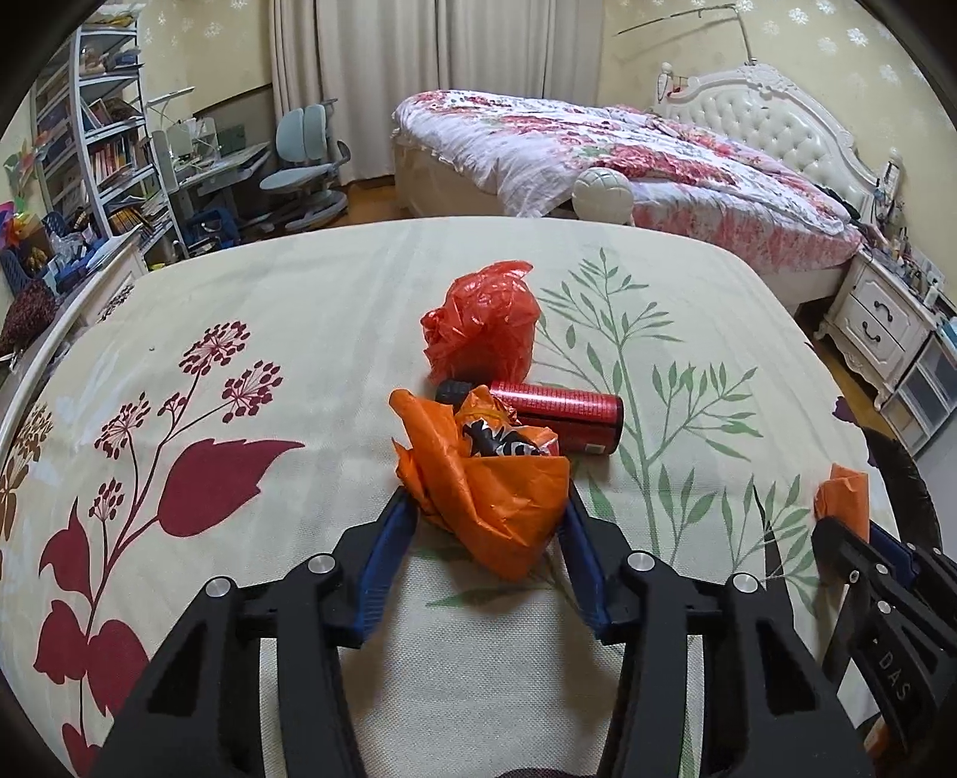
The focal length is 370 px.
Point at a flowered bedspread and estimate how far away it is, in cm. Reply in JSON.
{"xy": [699, 185], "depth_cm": 55.1}
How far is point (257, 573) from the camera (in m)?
0.107
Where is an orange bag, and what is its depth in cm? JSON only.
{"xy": [503, 506], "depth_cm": 9.3}
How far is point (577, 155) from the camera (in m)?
0.493
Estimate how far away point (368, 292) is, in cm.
22.2
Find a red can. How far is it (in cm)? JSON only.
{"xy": [586, 422], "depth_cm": 12.7}
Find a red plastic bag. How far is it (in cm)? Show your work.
Pixel: (479, 339)
Opposite edges: (422, 327), (537, 319)
Apparent span = sqrt((537 - 422)**2 + (327 - 319)**2) = 115 px
Physical span ~ 4.7 cm
Depth = focal length * physical span / apparent span = 370 * 4.7 / 115 = 15.1 cm
